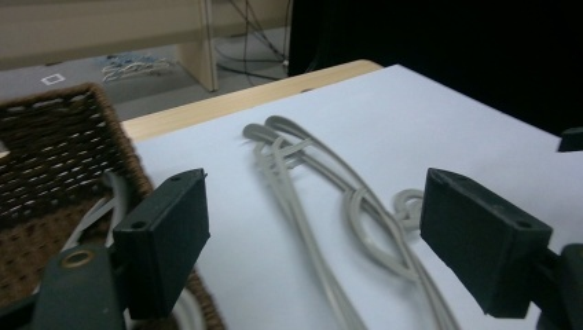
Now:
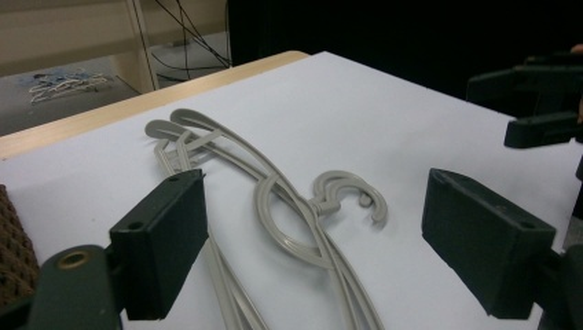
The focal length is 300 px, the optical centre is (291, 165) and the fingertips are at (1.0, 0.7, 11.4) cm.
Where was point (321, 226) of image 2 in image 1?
[407, 241]
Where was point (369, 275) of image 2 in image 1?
[450, 292]
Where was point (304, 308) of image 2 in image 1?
[393, 313]
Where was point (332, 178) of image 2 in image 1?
[411, 196]
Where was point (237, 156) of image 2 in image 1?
[324, 164]
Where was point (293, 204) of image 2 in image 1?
[379, 218]
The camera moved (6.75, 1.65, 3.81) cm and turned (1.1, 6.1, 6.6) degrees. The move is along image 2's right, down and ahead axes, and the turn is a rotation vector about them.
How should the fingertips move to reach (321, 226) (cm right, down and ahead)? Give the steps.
In image 1: (407, 241)
Lens distortion: small
Corrected for the turn = (407, 241) rotated by (-1.1, -6.1, -6.6) degrees = (380, 233)
Parallax in x = 380 - 321 = 59 px
Pixels from centre = 380 - 291 = 89 px
Depth = (focal length × move right - pixels from centre × move ahead) / parallax = (300 × 6.75 - 89 × 3.81) / 59 = (2025 - 339.09) / 59 = 1685.91 / 59 = 28.6 cm
Right of the camera = (x - centre x) × depth / focal length = (321 - 291) × 28.6 / 300 = 2.9 cm
Down from the camera = (y - centre y) × depth / focal length = (226 - 165) × 28.6 / 300 = 5.8 cm
From the fingertips = (right, down, depth) - fingertips = (2.9, 5.8, 28.6) - (1.0, 0.7, 11.4) = (1.9, 5.1, 17.2) cm
Is that point where the fingertips would close? no
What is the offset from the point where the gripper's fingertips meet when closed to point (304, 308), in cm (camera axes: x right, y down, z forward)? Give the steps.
In image 1: (393, 313)
Lens distortion: small
Corrected for the turn = (393, 313) rotated by (-1.1, -6.1, -6.6) degrees = (375, 305)
Parallax in x = 375 - 304 = 71 px
Pixels from centre = 375 - 291 = 84 px
Depth = (focal length × move right - pixels from centre × move ahead) / parallax = (300 × 6.75 - 84 × 3.81) / 71 = (2025 - 320.04) / 71 = 1704.96 / 71 = 24.0 cm
Right of the camera = (x - centre x) × depth / focal length = (304 - 291) × 24.0 / 300 = 1.0 cm
Down from the camera = (y - centre y) × depth / focal length = (308 - 165) × 24.0 / 300 = 11.4 cm
From the fingertips = (right, down, depth) - fingertips = (1.0, 11.4, 24.0) - (1.0, 0.7, 11.4) = (0.0, 10.7, 12.6) cm
Is that point where the fingertips would close? no
